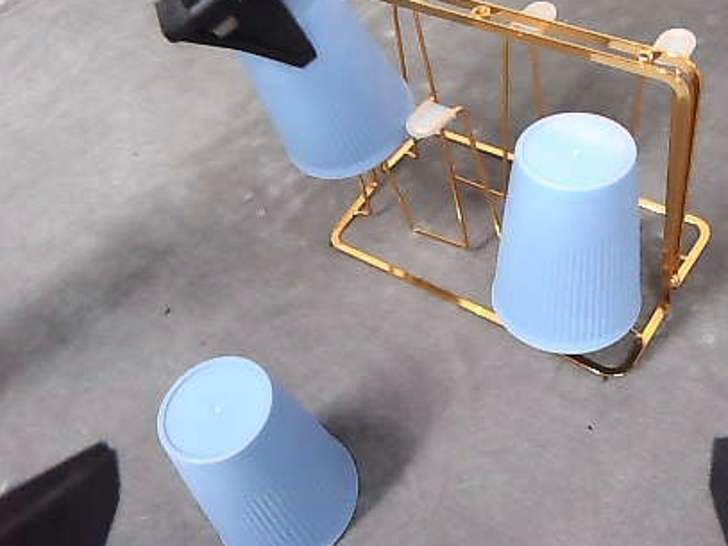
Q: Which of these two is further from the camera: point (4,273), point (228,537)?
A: point (4,273)
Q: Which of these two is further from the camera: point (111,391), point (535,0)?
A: point (535,0)
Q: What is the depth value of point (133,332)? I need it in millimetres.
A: 568
